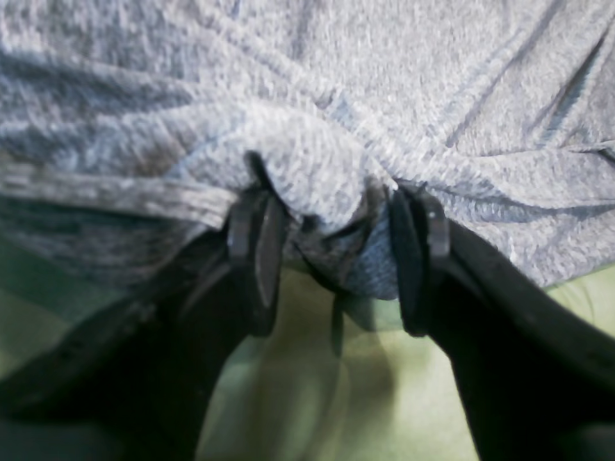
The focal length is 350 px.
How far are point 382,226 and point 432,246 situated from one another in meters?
0.03

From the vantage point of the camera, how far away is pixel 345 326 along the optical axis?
0.437ft

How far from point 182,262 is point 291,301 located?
5.4 cm

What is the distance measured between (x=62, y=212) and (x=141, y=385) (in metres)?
0.05

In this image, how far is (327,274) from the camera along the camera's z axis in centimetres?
12.8

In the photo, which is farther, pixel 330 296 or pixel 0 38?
pixel 330 296

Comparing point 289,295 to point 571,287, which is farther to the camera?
point 571,287

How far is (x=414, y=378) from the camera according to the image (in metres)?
0.14

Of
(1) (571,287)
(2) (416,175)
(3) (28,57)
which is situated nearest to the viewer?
(3) (28,57)

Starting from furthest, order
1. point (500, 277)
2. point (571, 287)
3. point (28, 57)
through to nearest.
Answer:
point (571, 287), point (28, 57), point (500, 277)

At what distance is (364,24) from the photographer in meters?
0.14

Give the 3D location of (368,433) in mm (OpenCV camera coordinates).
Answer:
(23, 78, 130)

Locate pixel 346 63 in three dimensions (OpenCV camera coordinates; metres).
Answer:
(0.016, -0.066, 0.136)

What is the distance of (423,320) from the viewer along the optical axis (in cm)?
8.6

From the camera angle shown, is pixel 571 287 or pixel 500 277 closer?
pixel 500 277

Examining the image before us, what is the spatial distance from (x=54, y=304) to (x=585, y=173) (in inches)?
9.65

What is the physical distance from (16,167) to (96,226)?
2.2 centimetres

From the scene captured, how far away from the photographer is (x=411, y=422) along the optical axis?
5.45 inches

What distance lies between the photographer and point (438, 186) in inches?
5.40

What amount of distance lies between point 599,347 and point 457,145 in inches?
4.71

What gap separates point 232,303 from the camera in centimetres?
8.5

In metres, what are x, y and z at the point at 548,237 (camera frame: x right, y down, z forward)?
(0.124, 0.004, 0.167)

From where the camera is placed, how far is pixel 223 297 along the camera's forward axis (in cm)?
8.1
